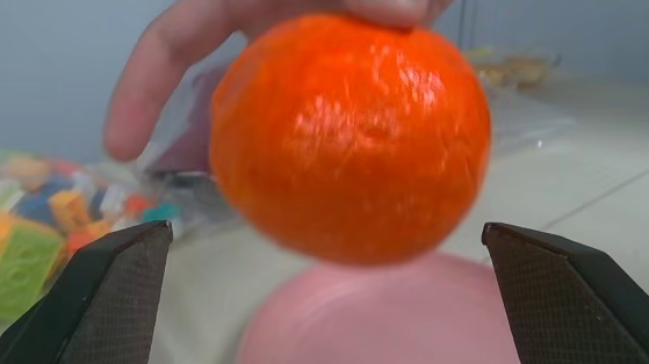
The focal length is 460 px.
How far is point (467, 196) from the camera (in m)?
0.100
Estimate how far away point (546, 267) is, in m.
0.081
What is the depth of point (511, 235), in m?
0.091
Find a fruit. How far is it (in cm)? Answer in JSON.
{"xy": [351, 128], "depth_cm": 9.0}
